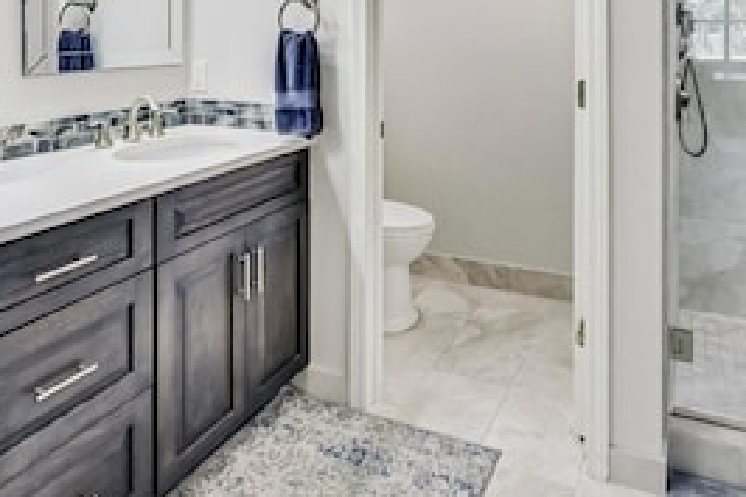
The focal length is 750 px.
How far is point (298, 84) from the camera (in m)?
2.426
